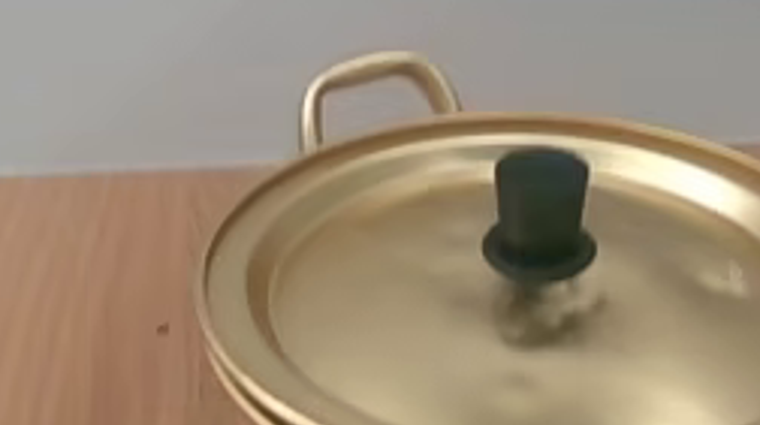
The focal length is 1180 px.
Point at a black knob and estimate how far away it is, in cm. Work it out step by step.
Location: (535, 245)
Endpoints: (539, 149), (539, 281)
Apparent size = 281 − 149 = 132 px
Real size ≈ 3.2 cm
Distance from the camera = focal length × real size / apparent size = 1180 × 3.2 / 132 = 28.6 cm
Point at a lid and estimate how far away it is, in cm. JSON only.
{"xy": [556, 311], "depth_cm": 27.3}
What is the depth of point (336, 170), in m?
0.340
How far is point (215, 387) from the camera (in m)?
0.372
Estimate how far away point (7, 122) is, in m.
0.488
